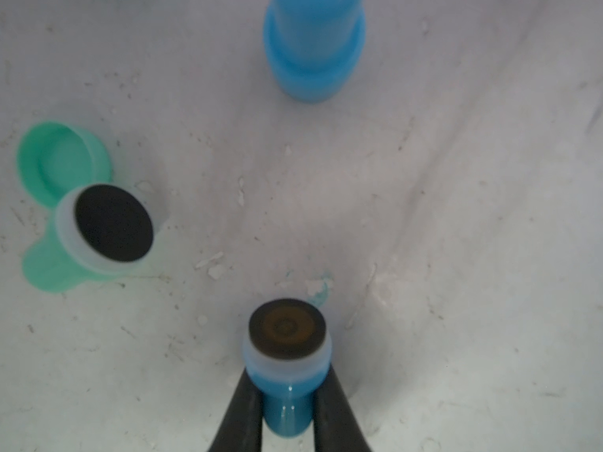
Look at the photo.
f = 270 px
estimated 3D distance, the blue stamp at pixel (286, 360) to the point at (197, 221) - 0.051 m.
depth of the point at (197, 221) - 0.090 m.
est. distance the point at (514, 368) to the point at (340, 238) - 0.075 m.
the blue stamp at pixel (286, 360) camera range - 0.075 m.
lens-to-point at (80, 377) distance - 0.100 m.
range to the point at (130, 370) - 0.100 m.
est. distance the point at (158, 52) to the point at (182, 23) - 0.011 m.
